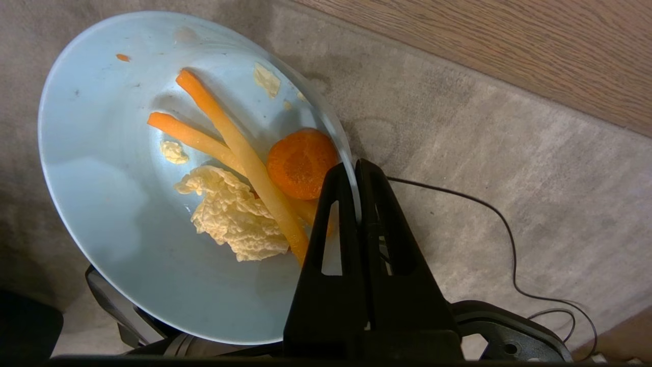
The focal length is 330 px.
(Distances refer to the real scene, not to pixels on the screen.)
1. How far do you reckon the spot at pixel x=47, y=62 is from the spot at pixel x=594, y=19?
90.2 cm
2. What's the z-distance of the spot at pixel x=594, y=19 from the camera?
52.9 cm
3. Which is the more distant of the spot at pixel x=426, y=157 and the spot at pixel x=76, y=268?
the spot at pixel x=76, y=268
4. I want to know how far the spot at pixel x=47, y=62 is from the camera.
53.7 cm
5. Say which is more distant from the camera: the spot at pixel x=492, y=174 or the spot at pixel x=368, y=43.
the spot at pixel x=492, y=174
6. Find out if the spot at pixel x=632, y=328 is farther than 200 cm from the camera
nope
